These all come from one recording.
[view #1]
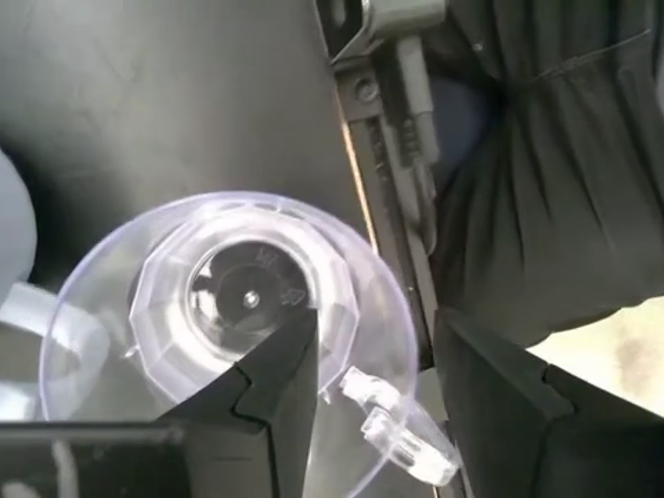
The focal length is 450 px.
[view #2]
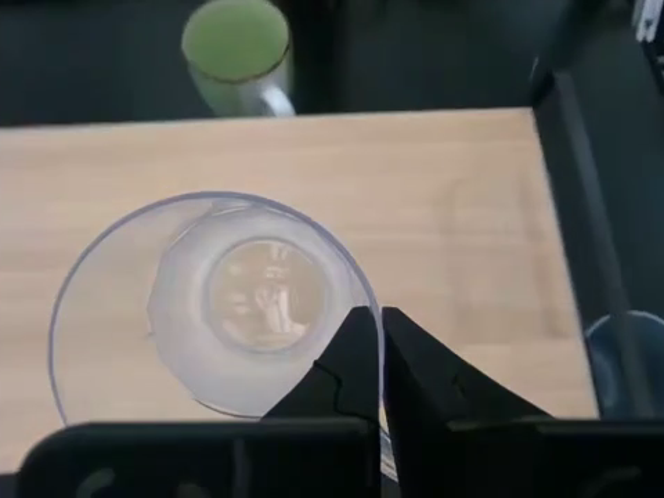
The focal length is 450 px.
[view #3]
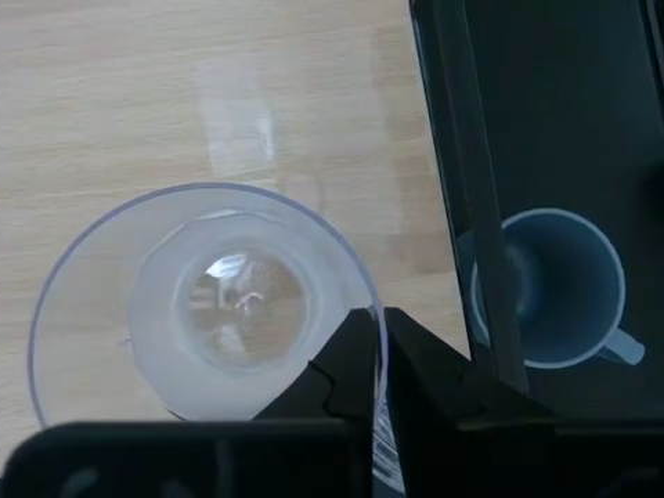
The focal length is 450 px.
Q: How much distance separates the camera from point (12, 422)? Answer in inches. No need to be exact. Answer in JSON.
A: {"estimate_in": 7}
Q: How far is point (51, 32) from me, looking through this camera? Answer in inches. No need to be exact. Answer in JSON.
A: {"estimate_in": 7}
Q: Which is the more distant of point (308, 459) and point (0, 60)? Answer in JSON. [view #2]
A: {"estimate": "point (0, 60)"}
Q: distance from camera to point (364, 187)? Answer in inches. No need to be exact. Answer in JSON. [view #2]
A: {"estimate_in": 10}
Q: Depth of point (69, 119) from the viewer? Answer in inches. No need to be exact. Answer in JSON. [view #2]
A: {"estimate_in": 18}
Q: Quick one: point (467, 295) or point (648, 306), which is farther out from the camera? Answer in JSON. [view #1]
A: {"estimate": "point (648, 306)"}
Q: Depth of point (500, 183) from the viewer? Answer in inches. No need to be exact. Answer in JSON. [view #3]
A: {"estimate_in": 13}
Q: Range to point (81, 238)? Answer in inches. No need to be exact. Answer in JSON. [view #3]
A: {"estimate_in": 7}
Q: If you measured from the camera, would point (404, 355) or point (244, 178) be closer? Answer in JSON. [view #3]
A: {"estimate": "point (404, 355)"}
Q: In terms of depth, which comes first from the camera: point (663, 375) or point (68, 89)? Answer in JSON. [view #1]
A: {"estimate": "point (68, 89)"}
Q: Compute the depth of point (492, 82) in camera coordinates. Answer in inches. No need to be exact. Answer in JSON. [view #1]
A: {"estimate_in": 20}
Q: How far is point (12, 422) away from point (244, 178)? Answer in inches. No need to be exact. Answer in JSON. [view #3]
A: {"estimate_in": 5}
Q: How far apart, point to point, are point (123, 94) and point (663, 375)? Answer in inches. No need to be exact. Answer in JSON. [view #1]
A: {"estimate_in": 60}
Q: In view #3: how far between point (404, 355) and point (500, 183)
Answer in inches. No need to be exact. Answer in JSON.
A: {"estimate_in": 11}
